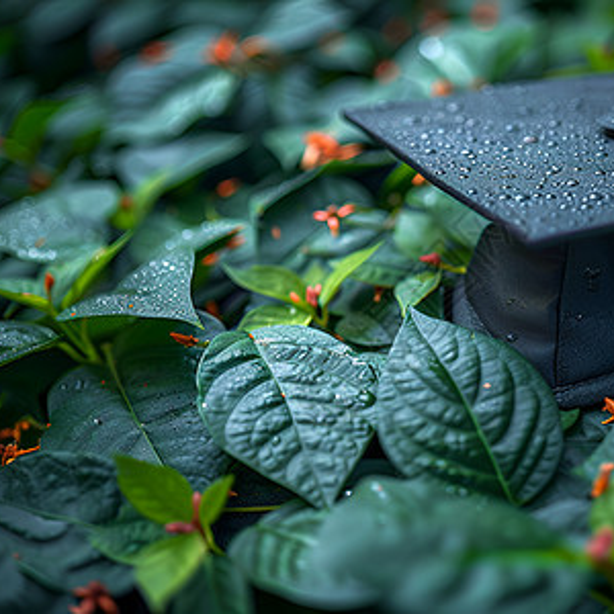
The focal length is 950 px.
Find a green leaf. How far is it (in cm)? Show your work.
Location: (467, 412)
Edge pixels: (391, 353), (551, 475)
Size in the image = √((551 − 391)² + (475 − 353)²) = 201 px
True size ≈ 9.2 cm
Depth = focal length × true size / size in the image = 950 × 9.2 / 201 = 43.5 cm
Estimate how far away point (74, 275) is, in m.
0.563
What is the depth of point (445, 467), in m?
0.421
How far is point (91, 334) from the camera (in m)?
0.535
